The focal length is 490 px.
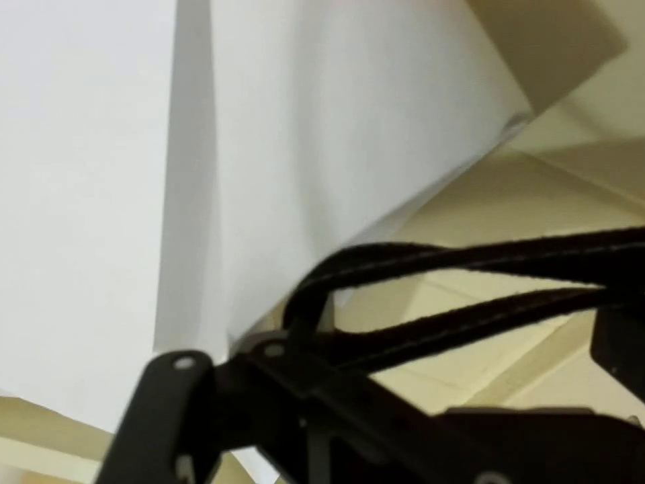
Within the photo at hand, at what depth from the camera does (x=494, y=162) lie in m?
0.194

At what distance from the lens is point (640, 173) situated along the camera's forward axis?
0.606 ft

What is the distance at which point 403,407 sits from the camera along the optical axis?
0.086 m

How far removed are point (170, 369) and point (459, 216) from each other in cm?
14.8

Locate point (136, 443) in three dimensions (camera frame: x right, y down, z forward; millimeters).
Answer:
(-31, 34, 87)

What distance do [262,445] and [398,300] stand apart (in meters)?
0.143

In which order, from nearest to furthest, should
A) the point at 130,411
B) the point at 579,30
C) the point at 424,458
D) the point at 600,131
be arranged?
1. the point at 424,458
2. the point at 130,411
3. the point at 579,30
4. the point at 600,131

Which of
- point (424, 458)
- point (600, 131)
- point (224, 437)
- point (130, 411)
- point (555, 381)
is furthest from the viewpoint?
point (555, 381)

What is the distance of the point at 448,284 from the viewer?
0.236 m

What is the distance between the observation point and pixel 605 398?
0.255 m

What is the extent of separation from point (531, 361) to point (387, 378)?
0.094 meters

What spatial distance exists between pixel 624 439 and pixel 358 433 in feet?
0.158

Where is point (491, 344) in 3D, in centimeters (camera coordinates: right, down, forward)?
(9.8, 6.0, 27.9)

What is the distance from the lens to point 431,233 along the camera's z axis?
0.225 metres

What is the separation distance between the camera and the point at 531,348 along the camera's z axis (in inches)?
10.68

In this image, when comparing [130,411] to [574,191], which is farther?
[574,191]

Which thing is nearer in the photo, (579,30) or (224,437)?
(224,437)

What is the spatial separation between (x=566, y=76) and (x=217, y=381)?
15.0cm

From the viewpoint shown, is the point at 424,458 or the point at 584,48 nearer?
the point at 424,458

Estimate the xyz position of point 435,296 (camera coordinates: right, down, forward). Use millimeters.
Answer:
(56, 27, 243)

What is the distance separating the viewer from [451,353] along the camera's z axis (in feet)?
0.953

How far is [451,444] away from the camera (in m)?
0.074
